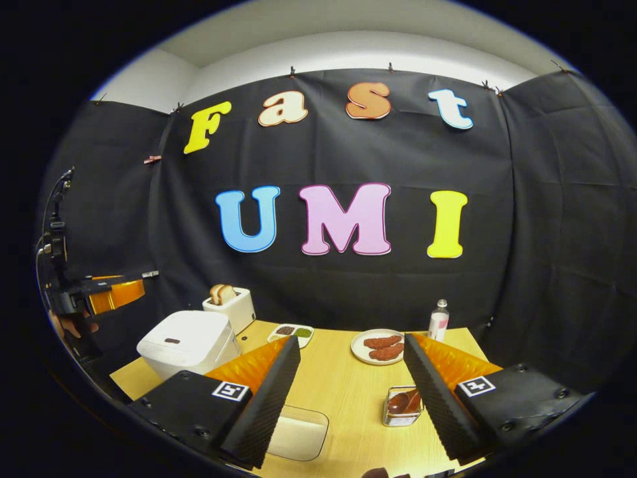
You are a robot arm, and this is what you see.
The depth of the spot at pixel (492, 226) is 26.8in.
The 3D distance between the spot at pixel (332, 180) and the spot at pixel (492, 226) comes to 28.4in.
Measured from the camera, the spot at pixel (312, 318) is 35.1in away.
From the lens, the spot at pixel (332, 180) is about 31.8in away.
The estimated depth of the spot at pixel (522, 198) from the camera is 23.1in.
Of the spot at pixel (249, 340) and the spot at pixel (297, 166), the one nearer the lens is the spot at pixel (249, 340).
